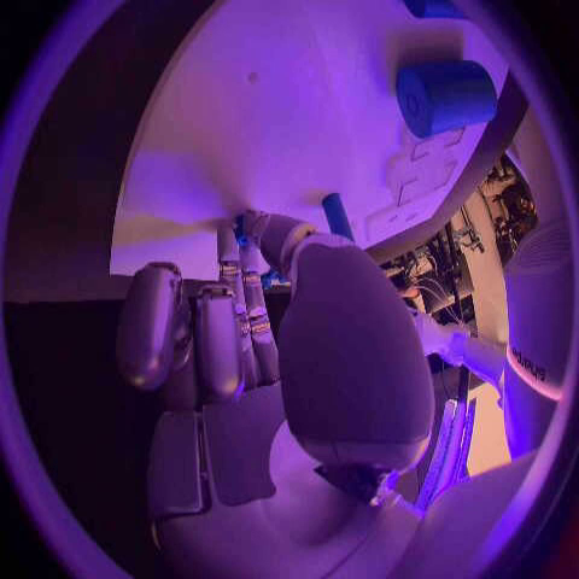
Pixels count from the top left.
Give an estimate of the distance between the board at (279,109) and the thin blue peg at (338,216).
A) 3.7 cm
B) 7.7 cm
B
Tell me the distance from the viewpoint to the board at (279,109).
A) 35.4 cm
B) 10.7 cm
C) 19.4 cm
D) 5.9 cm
D
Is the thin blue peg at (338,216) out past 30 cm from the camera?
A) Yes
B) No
B
